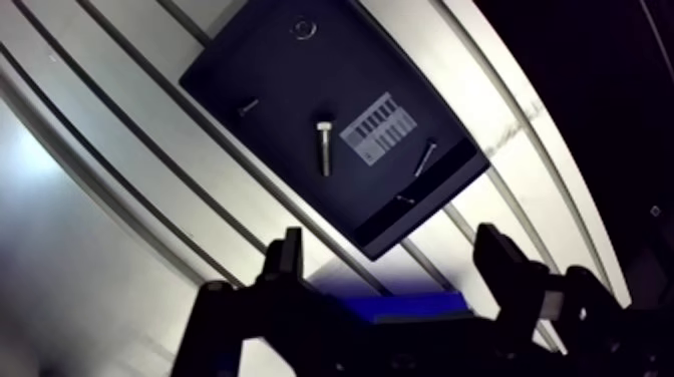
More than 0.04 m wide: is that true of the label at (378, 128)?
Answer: yes
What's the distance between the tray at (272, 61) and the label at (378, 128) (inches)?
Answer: 4
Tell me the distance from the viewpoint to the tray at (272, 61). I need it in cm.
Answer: 27
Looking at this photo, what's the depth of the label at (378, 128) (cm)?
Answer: 29
